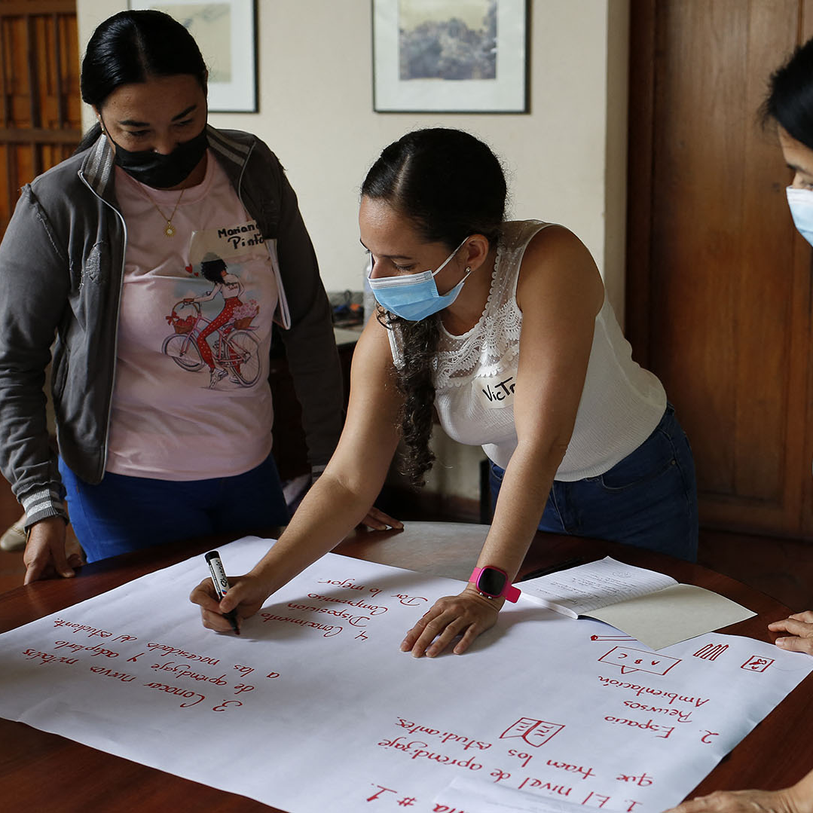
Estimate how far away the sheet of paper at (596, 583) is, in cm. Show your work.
Opposite edges: (516, 586), (677, 582)
True size ≈ 22.9 cm
Size in pixels = √((677 - 516)² + (586 - 582)²) = 161 px
Focal length ≈ 1120 px
Distance from the camera = focal length × true size / size in pixels = 1120 × 22.9 / 161 = 159.3 cm
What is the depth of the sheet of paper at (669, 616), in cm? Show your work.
Opposite edges: (584, 614), (754, 613)
True size ≈ 22.6 cm
Size in pixels = √((754 - 584)² + (614 - 613)²) = 170 px
Distance from the camera = focal length × true size / size in pixels = 1120 × 22.6 / 170 = 148.9 cm
